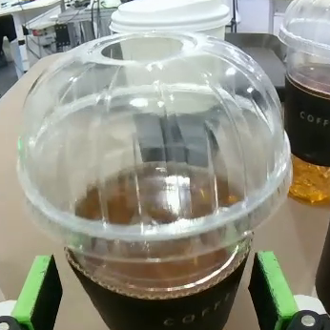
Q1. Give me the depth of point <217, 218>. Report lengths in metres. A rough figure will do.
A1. 0.08 metres.

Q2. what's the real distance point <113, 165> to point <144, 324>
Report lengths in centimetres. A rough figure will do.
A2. 7 centimetres.

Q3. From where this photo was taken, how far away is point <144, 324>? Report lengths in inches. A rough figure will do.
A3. 5 inches.

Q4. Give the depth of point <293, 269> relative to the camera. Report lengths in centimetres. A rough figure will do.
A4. 24 centimetres.

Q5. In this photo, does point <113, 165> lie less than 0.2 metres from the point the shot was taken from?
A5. Yes.

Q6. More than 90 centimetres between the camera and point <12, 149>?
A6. No.

